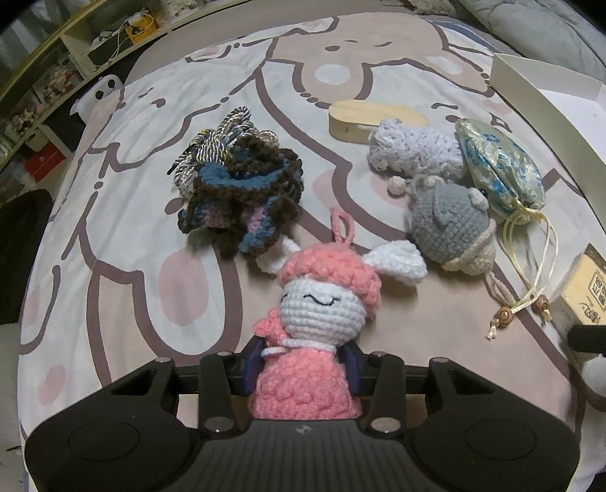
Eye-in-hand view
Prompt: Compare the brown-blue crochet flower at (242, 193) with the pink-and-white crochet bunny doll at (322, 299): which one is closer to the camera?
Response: pink-and-white crochet bunny doll

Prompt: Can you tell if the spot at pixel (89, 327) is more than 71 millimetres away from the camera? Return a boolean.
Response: true

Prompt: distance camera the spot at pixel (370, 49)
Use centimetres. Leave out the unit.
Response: 30.8

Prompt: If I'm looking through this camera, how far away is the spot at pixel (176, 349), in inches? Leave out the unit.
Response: 6.5

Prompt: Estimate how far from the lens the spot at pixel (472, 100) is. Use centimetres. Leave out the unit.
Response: 23.5

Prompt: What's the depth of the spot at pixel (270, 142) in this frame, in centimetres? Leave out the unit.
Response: 22.2

